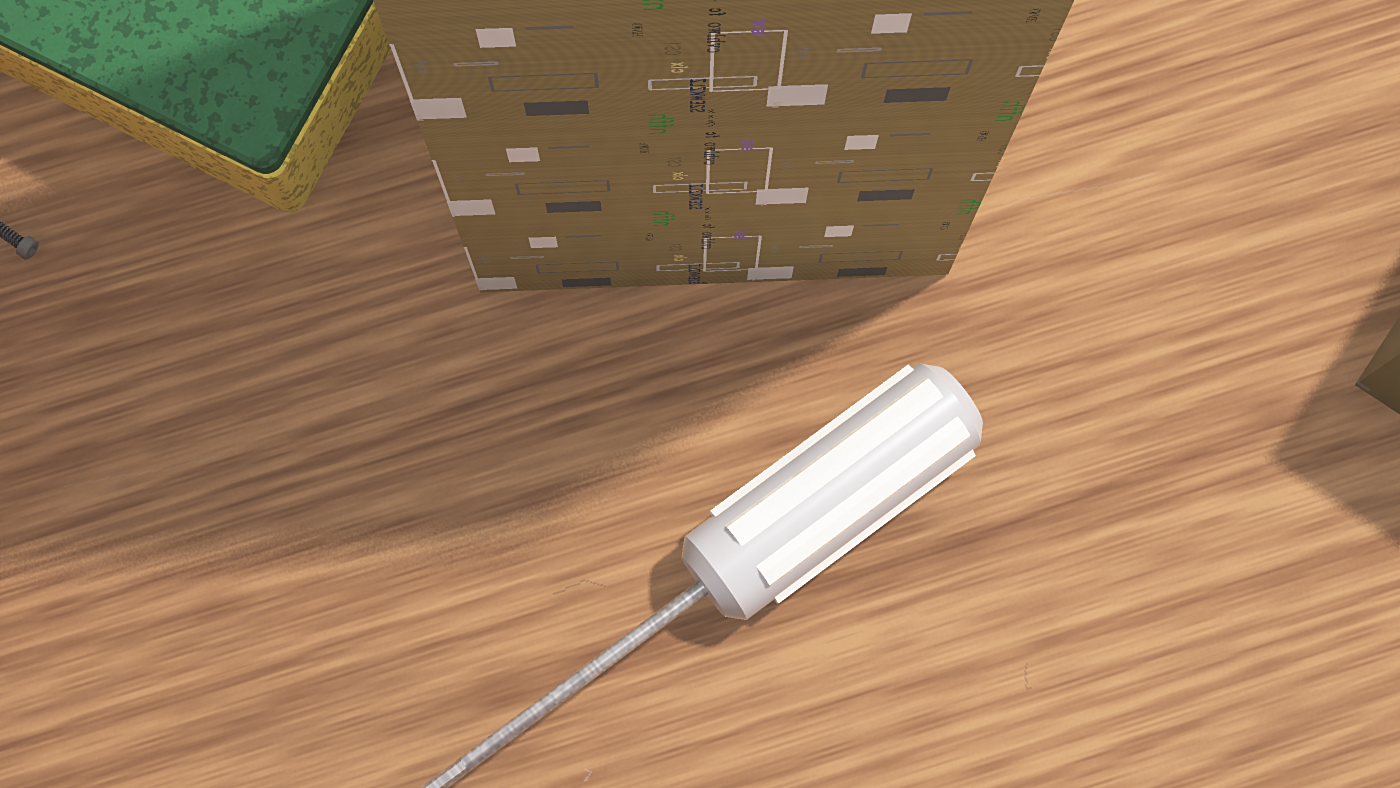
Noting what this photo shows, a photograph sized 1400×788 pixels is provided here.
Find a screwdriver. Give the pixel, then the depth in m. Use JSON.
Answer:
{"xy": [797, 517], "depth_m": 0.450}

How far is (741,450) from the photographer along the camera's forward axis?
47.5cm

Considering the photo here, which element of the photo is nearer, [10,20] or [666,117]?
[666,117]

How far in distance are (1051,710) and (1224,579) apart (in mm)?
45

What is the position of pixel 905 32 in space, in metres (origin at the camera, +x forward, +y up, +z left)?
(0.336, 0.053, -0.030)

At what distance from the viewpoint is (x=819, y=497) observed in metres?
0.45

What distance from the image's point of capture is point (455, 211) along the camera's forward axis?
1.375 ft

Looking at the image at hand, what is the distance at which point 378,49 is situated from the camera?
480mm

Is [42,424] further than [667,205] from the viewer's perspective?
Yes

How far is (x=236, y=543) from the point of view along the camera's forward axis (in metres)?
0.47

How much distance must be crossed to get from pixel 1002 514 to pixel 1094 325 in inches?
1.76

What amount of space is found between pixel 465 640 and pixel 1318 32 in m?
0.22

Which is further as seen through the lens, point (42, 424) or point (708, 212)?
point (42, 424)

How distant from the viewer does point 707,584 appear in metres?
0.45

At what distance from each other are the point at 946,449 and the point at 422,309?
0.11 m

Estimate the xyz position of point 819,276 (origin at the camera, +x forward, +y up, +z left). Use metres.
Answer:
(0.478, 0.024, -0.025)

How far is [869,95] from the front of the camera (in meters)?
0.36

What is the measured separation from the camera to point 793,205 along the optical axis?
0.42m
